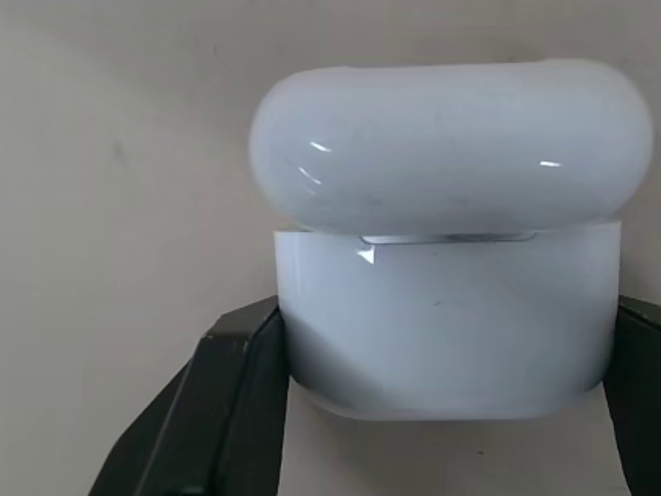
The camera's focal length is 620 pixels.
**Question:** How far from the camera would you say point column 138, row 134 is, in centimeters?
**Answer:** It's roughly 11.3 cm from the lens.

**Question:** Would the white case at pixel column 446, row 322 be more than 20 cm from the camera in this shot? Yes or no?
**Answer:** no

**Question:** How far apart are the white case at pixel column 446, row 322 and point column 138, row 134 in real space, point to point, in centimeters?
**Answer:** They're about 6.6 cm apart.

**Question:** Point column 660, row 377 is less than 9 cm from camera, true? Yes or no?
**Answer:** yes

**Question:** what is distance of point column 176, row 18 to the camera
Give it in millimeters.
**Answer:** Roughly 110 mm.

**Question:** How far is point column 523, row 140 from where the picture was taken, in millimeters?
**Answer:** Close to 70 mm.

